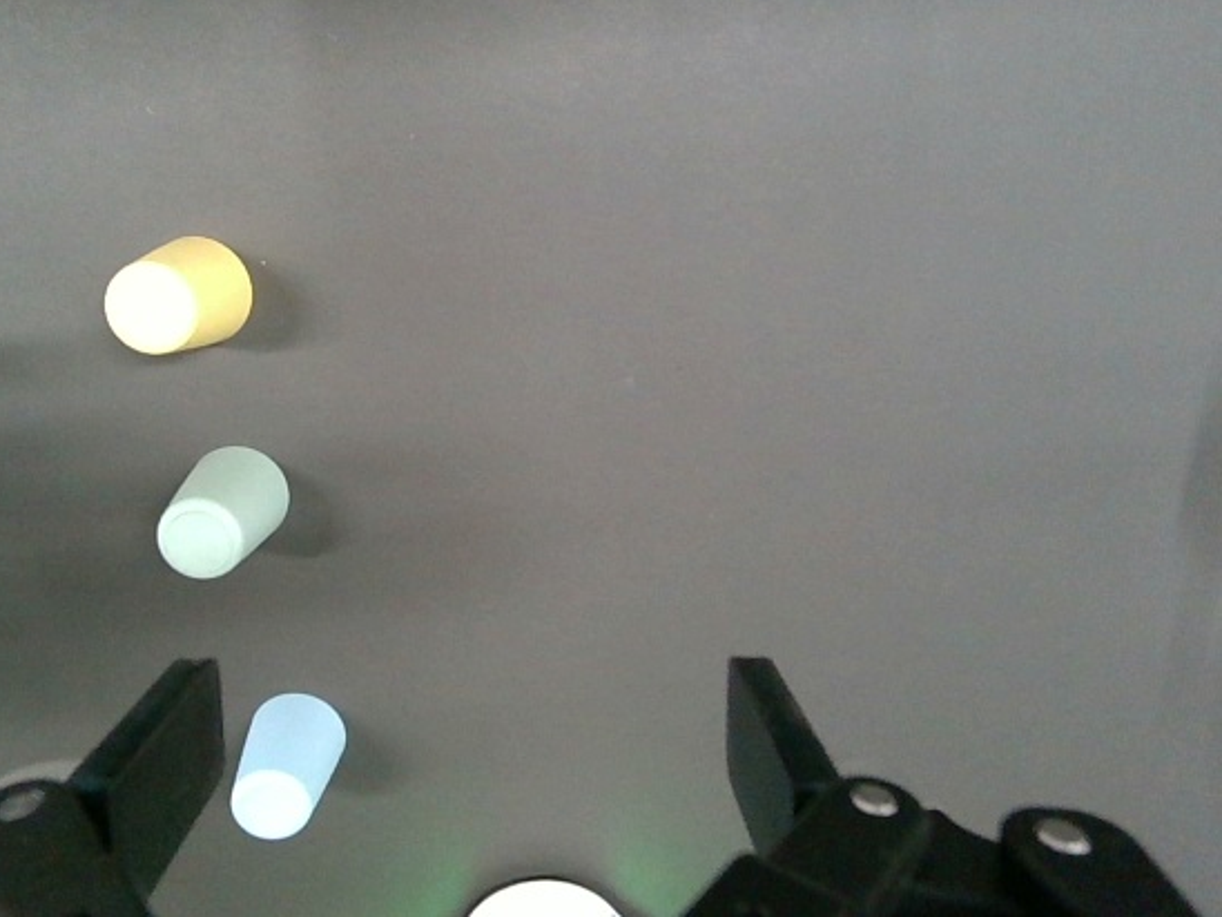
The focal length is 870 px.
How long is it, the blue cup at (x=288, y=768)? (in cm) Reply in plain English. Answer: close to 10.9 centimeters
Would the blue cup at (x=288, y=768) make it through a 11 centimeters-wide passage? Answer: Yes.
